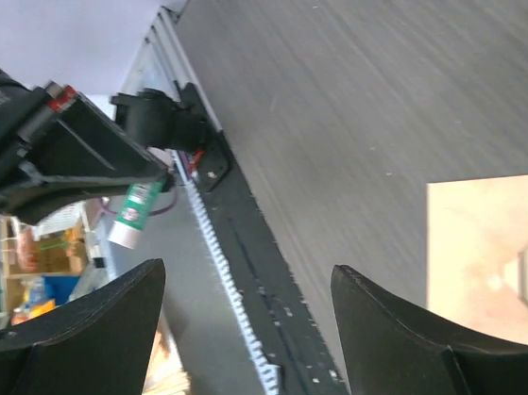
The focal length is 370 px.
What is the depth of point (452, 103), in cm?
33.9
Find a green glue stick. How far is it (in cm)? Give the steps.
Location: (142, 195)
Endpoints: (120, 244), (147, 183)
Span in pixels = sqrt((147 - 120)^2 + (244 - 183)^2) = 67 px
Actual span ≈ 4.7 cm
Distance from the camera = focal length * actual span / span in pixels = 370 * 4.7 / 67 = 26.0 cm
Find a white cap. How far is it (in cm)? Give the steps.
Location: (123, 235)
Endpoints: (111, 230), (137, 240)
Span in pixels = sqrt((137 - 111)^2 + (240 - 230)^2) = 28 px
Actual span ≈ 1.9 cm
Distance from the camera = focal length * actual span / span in pixels = 370 * 1.9 / 28 = 25.1 cm
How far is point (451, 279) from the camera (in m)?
0.336
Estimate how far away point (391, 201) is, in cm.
38.1
